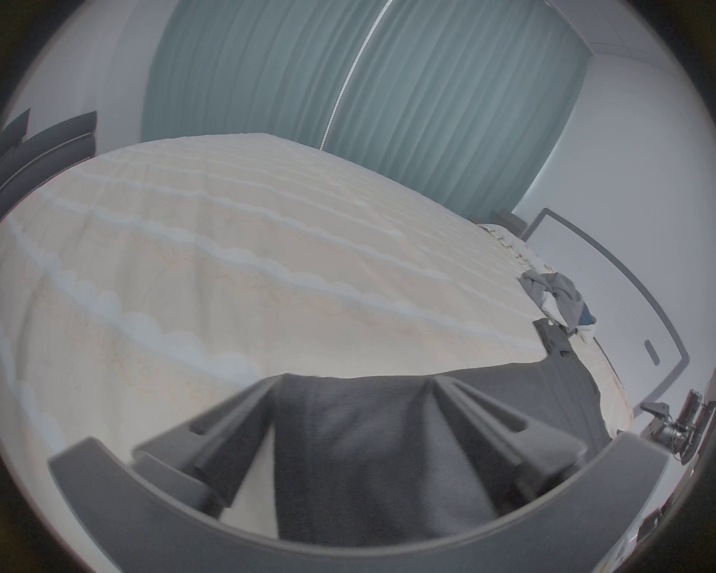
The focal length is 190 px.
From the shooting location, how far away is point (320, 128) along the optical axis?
1.011 meters

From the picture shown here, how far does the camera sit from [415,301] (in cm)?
17.8

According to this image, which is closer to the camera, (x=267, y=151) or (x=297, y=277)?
(x=297, y=277)

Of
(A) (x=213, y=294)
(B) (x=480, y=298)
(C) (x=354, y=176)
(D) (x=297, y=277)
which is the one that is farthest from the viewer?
(C) (x=354, y=176)

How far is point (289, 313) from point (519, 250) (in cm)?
129.9

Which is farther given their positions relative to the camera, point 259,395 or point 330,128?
point 330,128

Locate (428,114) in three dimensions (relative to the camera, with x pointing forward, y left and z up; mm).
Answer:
(963, -468, 1127)

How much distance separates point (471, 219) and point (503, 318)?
1.584m

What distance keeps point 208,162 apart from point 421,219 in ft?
1.587

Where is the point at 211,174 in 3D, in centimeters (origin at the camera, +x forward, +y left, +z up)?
(21.6, 21.2, 16.3)

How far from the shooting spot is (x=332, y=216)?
244 millimetres

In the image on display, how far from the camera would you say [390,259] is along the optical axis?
0.219 metres

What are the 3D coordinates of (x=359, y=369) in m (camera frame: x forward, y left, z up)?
(0.102, -0.001, -0.046)

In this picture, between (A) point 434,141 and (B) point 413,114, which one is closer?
(B) point 413,114

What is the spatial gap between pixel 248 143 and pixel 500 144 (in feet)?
5.473

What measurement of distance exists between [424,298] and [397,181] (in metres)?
1.354

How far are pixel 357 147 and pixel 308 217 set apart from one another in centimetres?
122.5

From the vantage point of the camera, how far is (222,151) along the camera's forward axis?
0.324 m

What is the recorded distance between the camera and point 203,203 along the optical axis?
0.157 meters

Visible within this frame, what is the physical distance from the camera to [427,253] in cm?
28.7

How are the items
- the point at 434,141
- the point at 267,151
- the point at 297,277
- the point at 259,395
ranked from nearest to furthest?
the point at 259,395
the point at 297,277
the point at 267,151
the point at 434,141

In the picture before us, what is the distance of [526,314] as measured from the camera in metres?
0.311

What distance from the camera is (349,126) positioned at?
3.343 ft
